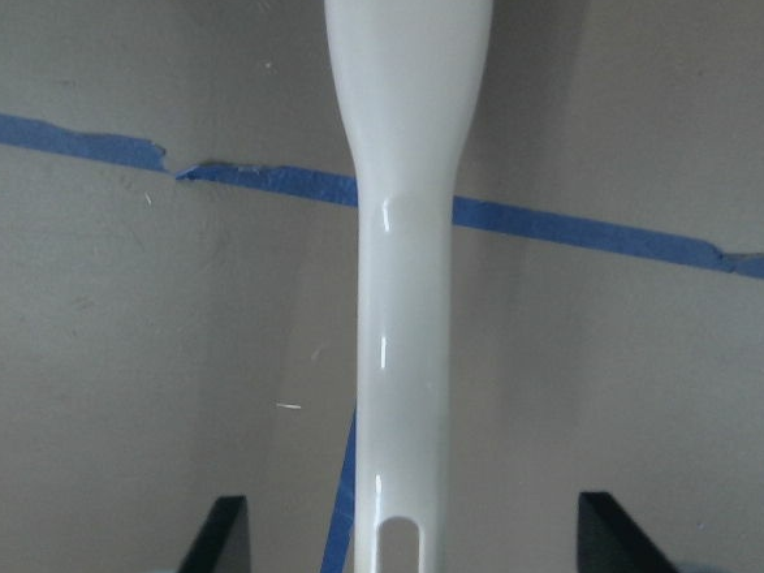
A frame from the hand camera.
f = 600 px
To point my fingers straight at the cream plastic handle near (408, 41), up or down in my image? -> up
